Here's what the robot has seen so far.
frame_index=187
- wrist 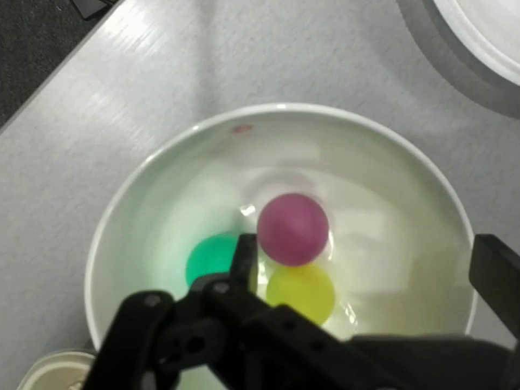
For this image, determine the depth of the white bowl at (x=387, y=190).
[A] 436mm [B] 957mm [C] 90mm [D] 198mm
[D]
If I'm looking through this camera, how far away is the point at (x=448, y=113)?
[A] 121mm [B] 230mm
[B]
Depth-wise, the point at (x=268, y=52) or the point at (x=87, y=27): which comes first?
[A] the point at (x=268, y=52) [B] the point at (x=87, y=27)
[A]
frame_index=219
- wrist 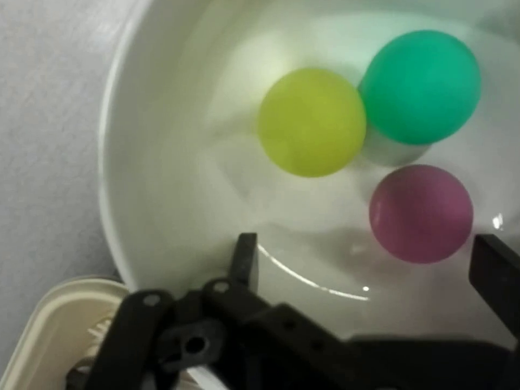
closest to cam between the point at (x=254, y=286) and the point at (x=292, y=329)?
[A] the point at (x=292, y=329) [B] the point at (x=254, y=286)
[A]
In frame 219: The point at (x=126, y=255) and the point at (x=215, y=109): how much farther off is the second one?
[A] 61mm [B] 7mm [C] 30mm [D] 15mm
[C]
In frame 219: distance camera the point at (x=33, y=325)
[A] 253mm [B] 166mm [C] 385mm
[B]
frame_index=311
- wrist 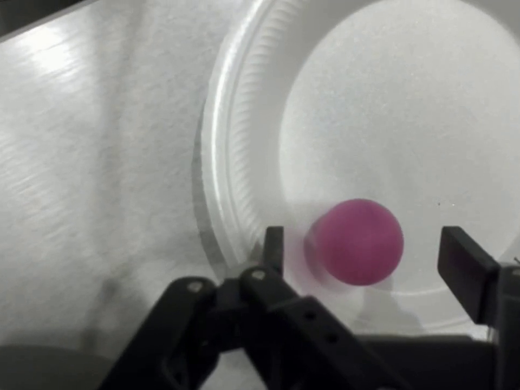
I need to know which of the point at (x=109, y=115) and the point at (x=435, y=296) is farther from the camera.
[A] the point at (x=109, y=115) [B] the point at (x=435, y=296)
[B]
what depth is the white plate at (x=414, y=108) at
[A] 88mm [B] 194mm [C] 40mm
[B]
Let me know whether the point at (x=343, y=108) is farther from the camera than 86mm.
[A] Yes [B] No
[A]
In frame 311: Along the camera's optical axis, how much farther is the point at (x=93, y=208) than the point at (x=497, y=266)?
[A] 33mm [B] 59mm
[B]
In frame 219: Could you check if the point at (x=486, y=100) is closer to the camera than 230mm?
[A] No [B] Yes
[B]
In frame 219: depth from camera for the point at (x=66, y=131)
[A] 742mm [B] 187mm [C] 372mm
[B]
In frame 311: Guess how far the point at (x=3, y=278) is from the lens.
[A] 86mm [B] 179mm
[B]
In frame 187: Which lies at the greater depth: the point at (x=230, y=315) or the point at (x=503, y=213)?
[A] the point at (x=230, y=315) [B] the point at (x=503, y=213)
[B]
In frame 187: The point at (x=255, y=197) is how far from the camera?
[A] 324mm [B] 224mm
[B]
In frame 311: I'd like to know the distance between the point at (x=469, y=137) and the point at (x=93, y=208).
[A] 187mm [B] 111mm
[A]
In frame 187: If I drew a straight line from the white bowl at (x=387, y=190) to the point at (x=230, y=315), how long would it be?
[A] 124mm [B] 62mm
[A]
